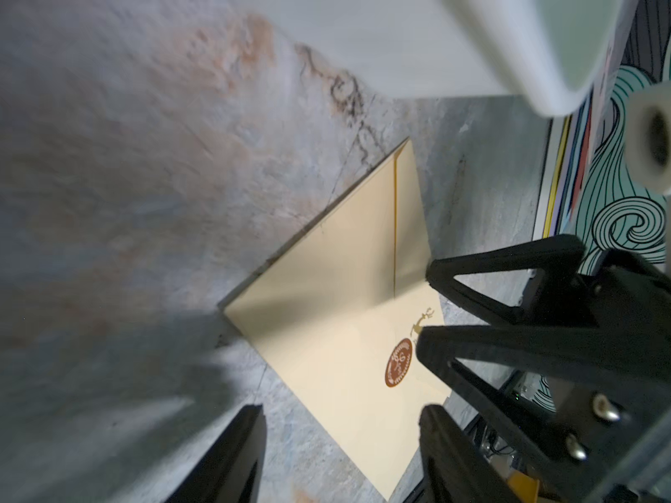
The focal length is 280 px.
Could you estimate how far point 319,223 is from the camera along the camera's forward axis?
110 mm

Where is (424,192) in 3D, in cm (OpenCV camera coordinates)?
(4.9, -3.0, 15.5)

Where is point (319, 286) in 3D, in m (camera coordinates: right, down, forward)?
(-0.007, 0.014, 0.118)

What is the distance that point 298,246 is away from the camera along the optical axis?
0.11m

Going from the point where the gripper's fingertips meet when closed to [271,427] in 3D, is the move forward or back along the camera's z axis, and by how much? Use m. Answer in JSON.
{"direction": "forward", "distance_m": 0.023}

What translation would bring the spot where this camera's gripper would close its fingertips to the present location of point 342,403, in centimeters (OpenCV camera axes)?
(0.1, 2.3, 5.3)

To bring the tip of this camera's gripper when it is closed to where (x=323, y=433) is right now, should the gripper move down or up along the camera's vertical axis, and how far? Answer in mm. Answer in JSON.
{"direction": "down", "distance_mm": 35}

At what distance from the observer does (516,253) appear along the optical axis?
16.2 cm

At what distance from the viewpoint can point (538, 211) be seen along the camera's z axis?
1.069ft

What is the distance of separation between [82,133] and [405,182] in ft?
0.39

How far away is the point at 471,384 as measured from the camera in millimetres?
124

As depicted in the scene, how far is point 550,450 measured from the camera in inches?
4.37

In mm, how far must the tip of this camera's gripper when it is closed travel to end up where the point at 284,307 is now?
41

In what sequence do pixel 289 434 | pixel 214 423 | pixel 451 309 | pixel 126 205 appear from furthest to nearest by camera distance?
1. pixel 451 309
2. pixel 289 434
3. pixel 214 423
4. pixel 126 205

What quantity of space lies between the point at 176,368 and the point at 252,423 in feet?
0.09

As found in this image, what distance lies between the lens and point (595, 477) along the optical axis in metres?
0.10

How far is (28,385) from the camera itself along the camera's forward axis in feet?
0.21

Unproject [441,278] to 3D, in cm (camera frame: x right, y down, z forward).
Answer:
(6.7, 1.6, 17.7)

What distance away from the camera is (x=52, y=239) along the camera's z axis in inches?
2.43

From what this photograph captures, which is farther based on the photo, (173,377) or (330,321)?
(330,321)

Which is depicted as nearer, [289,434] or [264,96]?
[264,96]

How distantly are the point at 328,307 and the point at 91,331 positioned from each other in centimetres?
7.8

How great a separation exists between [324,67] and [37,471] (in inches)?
5.12

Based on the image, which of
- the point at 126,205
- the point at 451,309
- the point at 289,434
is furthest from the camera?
the point at 451,309

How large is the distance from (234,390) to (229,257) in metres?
0.05

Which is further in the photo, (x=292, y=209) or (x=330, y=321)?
(x=330, y=321)

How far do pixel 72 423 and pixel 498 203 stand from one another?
0.27 metres
